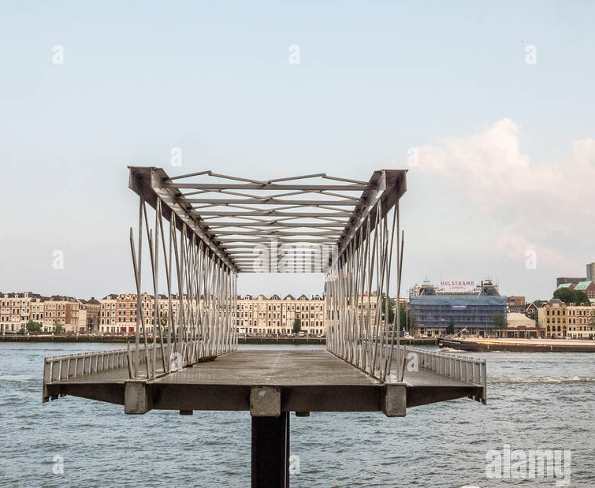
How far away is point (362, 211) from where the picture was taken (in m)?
12.8

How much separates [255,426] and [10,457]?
3502 centimetres

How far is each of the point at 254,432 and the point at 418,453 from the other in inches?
1320

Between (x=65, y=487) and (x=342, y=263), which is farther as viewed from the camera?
(x=65, y=487)

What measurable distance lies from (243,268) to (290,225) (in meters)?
9.31

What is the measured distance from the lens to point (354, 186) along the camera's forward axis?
11164 mm

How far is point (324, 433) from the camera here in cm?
5053

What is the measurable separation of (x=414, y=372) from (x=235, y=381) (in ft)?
15.0

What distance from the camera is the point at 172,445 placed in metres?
43.8

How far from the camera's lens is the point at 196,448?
42.4 m

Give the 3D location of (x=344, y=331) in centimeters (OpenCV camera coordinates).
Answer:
(101, 187, 1644)

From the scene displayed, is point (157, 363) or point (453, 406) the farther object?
point (453, 406)

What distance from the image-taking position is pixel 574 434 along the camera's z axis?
48.5 meters

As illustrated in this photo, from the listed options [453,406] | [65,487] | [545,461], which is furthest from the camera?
[453,406]

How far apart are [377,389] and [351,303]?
8009 millimetres

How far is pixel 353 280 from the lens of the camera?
16145mm

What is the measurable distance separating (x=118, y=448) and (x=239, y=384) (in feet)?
122

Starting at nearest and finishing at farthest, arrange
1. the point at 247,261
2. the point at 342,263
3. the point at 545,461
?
the point at 342,263, the point at 247,261, the point at 545,461

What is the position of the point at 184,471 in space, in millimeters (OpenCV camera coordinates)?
(-5226, 10517, 35278)

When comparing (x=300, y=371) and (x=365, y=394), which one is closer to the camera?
(x=365, y=394)

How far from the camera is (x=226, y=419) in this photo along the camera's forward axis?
59.6m

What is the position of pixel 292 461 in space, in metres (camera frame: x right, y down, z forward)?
(-0.23, 10.65, 37.32)

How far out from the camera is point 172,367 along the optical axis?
12.7 meters
